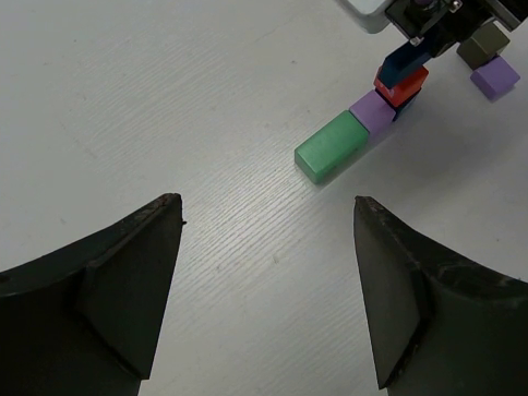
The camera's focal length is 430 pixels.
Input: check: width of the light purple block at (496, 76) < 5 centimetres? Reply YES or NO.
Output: YES
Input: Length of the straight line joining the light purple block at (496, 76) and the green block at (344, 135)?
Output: 15.7 centimetres
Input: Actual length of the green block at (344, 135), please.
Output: 6.3 centimetres
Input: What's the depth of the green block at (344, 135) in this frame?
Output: 36.2 centimetres
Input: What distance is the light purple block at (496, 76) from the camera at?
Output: 39.0 centimetres
